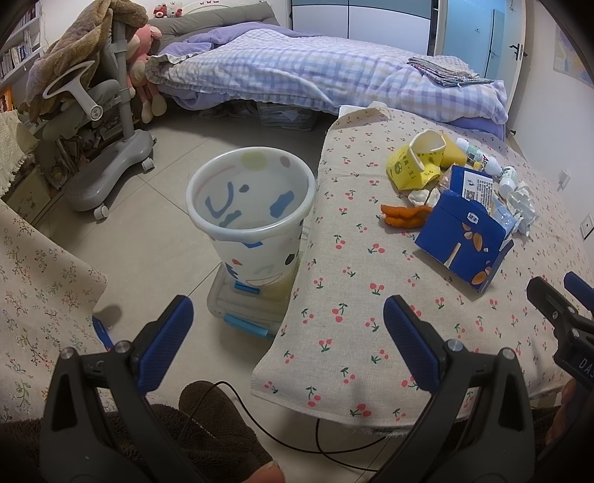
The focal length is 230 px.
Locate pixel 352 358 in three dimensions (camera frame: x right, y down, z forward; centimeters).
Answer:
(5.2, 10.2, 16.2)

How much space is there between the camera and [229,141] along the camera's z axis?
3.276ft

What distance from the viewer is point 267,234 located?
0.266 meters

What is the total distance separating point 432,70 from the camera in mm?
407

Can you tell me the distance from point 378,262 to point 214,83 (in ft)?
3.305

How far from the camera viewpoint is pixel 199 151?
37.99 inches

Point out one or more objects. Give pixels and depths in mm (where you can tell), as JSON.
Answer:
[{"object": "crushed yellow cup", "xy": [418, 164], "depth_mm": 227}, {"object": "blue carton", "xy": [464, 242], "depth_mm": 180}, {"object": "clear plastic box", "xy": [245, 312]}, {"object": "white bottle", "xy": [479, 156]}, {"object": "floor", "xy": [156, 238], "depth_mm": 656}, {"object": "white bin", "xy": [256, 227]}]

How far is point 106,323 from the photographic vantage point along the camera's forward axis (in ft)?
1.543

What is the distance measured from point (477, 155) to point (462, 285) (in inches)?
11.48

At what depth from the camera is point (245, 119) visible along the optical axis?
45.29 inches

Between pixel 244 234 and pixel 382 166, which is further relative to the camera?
pixel 382 166

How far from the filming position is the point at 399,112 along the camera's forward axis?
1.488ft

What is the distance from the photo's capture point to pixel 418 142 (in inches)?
9.77

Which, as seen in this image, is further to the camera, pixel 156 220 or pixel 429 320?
pixel 156 220

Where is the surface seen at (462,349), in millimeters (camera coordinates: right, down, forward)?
(63, 42, 57)

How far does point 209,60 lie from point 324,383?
3.893 feet

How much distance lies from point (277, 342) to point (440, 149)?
337 mm
